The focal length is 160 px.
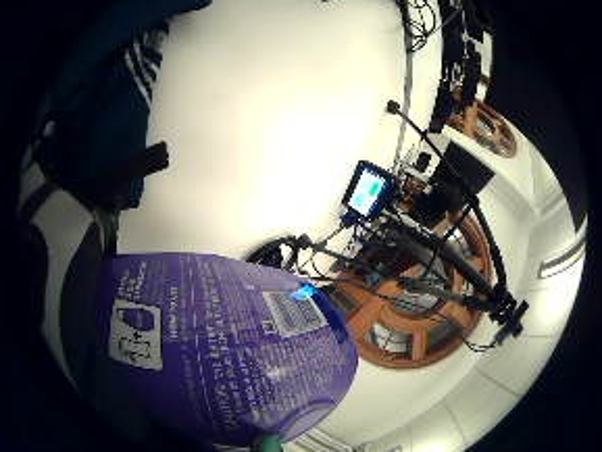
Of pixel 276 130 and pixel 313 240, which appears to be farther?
pixel 313 240

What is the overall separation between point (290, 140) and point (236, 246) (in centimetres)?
17.1

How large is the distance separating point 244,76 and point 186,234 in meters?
0.175

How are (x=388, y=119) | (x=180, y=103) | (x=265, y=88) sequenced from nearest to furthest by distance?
1. (x=180, y=103)
2. (x=265, y=88)
3. (x=388, y=119)

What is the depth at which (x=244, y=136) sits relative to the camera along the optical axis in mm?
142

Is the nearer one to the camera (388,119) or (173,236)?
(173,236)

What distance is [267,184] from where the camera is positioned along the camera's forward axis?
206 millimetres

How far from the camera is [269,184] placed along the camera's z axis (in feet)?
0.685

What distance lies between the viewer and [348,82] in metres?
0.178

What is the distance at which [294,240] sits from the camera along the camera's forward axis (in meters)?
0.335

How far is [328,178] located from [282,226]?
0.417 feet

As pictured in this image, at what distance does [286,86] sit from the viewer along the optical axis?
13.2 cm

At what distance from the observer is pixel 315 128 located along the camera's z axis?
199mm

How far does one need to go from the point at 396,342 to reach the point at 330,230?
216.5cm

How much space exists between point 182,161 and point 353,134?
0.919 feet

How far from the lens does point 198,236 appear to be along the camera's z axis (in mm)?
176

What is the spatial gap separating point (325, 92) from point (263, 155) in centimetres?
12.1

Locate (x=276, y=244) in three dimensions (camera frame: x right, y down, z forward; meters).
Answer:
(-0.045, 0.034, 0.286)

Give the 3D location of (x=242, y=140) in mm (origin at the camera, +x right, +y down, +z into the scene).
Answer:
(-59, -85, 143)

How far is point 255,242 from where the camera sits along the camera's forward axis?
0.263 m

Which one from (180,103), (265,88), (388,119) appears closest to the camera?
(180,103)

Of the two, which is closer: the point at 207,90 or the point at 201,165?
the point at 207,90

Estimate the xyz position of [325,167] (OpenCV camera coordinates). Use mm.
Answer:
(45, -105, 276)
